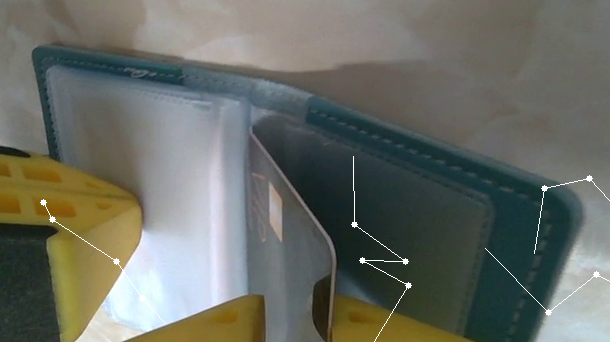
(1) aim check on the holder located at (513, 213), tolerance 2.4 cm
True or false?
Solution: False
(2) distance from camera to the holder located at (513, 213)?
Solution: 9.8 cm
